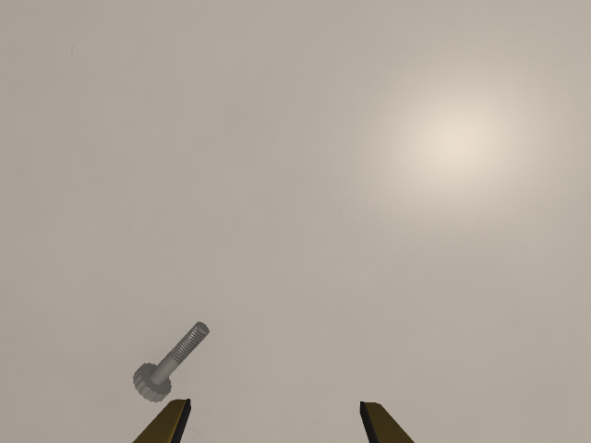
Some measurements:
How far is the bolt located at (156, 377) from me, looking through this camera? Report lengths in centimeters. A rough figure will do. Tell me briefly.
About 14 cm from the camera.
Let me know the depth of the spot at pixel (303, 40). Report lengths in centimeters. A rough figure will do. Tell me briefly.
Somewhere near 13 cm.
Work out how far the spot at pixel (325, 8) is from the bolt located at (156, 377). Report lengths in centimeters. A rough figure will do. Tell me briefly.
roughly 14 cm
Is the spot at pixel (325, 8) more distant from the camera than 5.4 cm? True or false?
true
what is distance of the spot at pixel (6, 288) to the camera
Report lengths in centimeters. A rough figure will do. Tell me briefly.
Looks like 14 cm.
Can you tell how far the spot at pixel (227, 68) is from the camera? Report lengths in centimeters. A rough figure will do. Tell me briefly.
About 13 cm.
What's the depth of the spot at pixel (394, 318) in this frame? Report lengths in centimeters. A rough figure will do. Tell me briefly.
15 cm or so.
